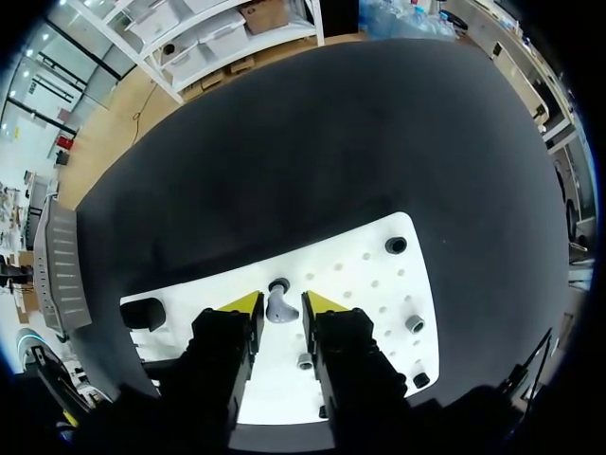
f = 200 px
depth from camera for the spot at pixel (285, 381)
About 11.8 cm.
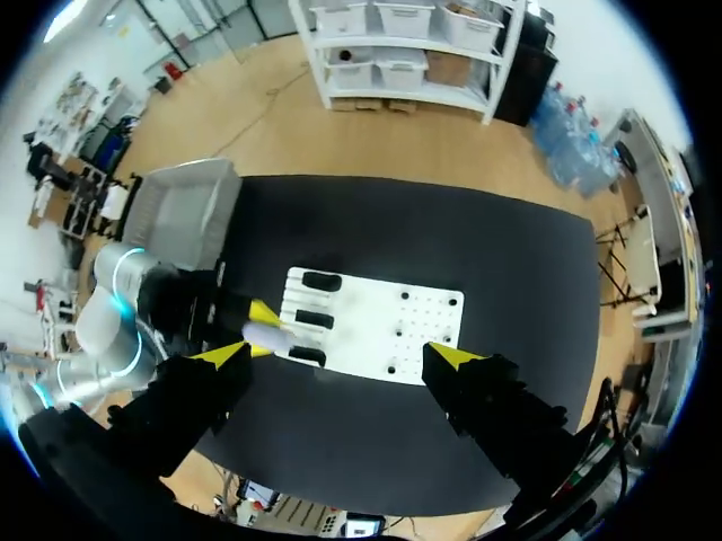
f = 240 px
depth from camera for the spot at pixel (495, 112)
About 119.9 cm.
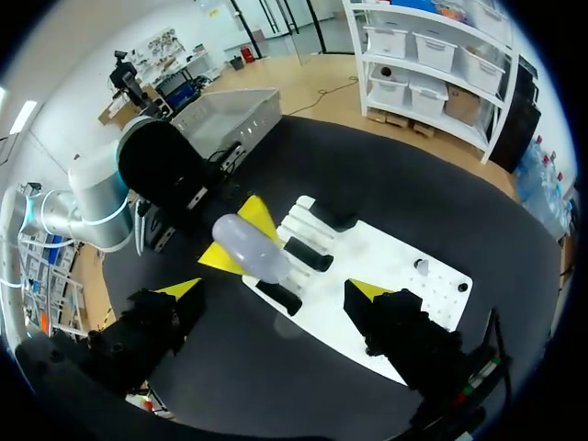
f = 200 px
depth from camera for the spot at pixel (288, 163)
About 35.0 cm.
